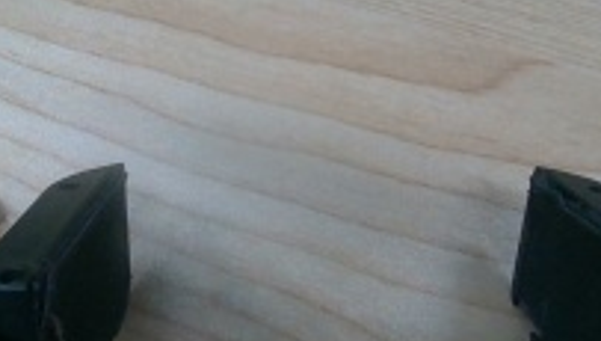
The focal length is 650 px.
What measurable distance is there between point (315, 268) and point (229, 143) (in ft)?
0.097

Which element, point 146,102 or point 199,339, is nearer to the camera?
point 199,339

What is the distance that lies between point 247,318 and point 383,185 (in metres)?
0.035

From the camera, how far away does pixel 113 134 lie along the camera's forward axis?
12.2cm

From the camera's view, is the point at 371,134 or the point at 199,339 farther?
the point at 371,134

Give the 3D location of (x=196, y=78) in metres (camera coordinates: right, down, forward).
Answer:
(-0.021, -0.019, 0.130)

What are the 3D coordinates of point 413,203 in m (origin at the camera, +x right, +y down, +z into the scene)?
(0.020, 0.006, 0.118)

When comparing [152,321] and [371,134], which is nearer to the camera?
[152,321]

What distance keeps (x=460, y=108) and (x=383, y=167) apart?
0.070 ft

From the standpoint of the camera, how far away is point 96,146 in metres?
0.120

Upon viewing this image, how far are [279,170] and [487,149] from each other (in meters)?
0.040

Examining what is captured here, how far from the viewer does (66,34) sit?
13.4 cm

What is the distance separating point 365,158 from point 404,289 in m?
0.026

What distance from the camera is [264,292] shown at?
10.8 centimetres

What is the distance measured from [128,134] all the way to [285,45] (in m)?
0.038

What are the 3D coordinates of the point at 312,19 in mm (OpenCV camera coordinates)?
(2, -32, 140)

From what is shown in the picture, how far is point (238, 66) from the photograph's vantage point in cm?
13.2

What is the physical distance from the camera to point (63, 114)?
12.4 cm

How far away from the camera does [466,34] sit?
0.458ft

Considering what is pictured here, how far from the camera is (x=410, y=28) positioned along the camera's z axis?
0.140 metres

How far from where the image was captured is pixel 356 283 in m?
0.110
